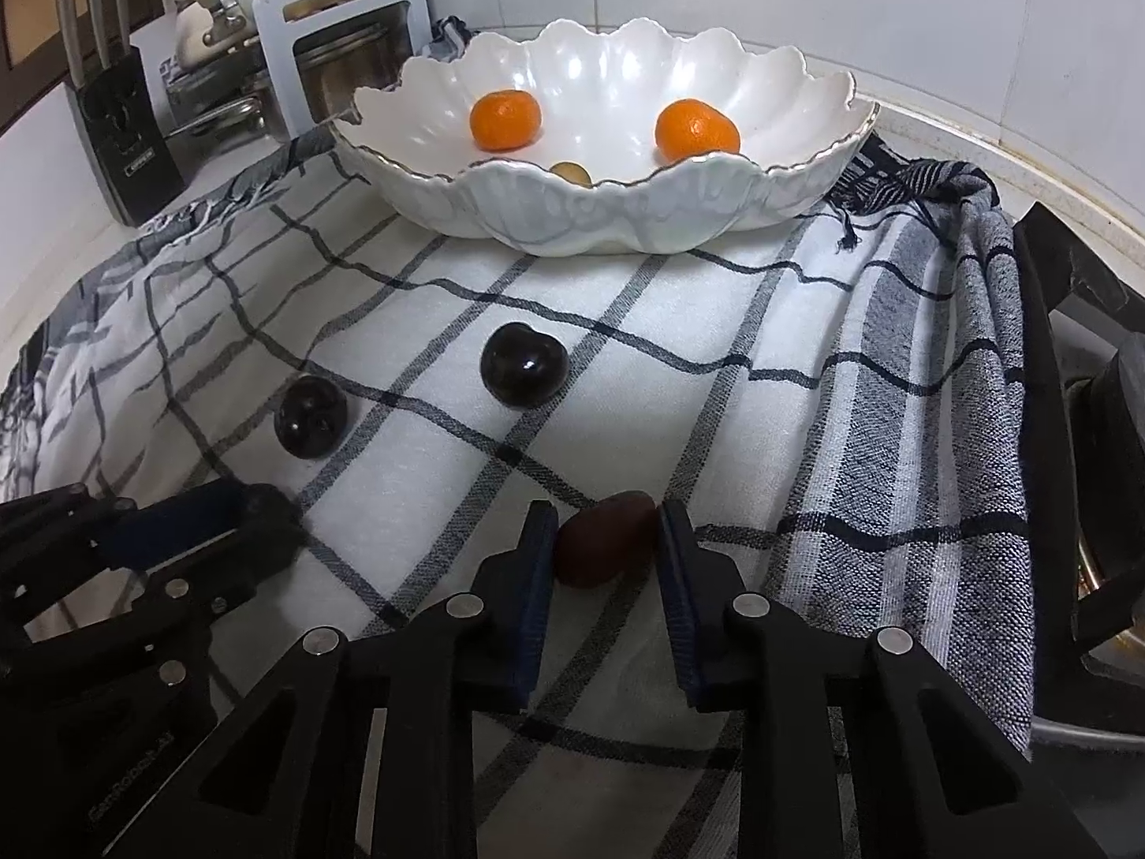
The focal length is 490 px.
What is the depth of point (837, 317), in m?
0.18
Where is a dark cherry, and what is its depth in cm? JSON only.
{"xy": [521, 361], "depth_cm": 15.0}
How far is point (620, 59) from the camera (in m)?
0.31
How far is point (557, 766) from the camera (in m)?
0.09
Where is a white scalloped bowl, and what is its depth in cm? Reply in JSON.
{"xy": [600, 87], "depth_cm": 31.1}
